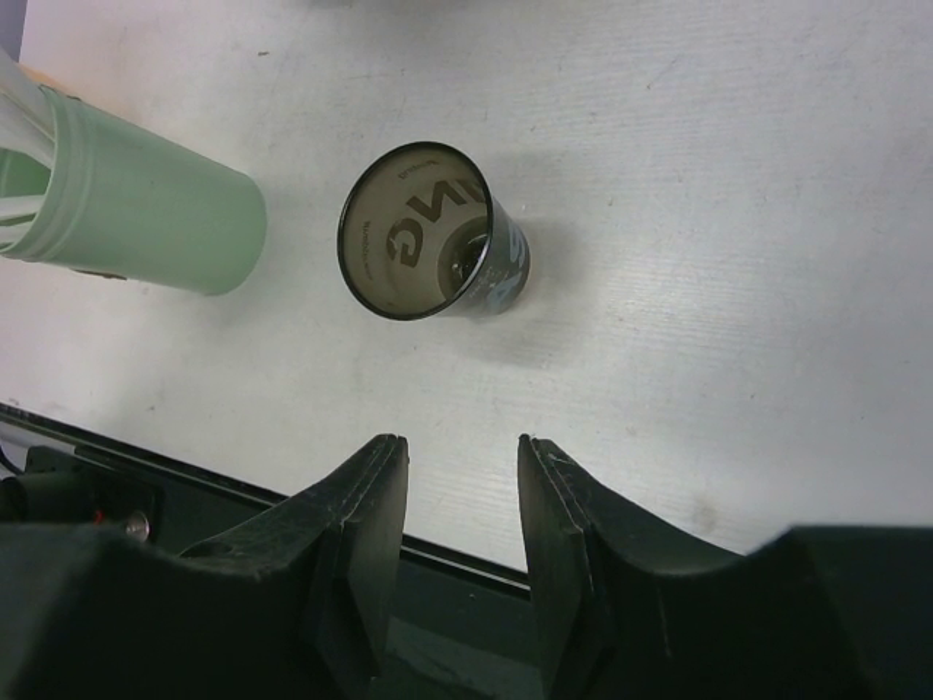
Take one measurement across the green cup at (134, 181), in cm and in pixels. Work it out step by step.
Actual span ≈ 10.0 cm
Endpoints: (116, 277), (144, 130)
Span in pixels = √((144 − 116)² + (277 − 130)²) = 150 px
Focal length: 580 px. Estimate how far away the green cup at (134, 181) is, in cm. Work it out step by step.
Depth = focal length × actual span ÷ span in pixels = 580 × 10.0 ÷ 150 = 38.7 cm
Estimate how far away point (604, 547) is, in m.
0.07
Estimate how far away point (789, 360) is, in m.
0.28
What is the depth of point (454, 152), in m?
0.27
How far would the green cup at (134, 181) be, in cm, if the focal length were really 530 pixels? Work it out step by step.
Depth = focal length × actual span ÷ span in pixels = 530 × 10.0 ÷ 150 = 35.3 cm
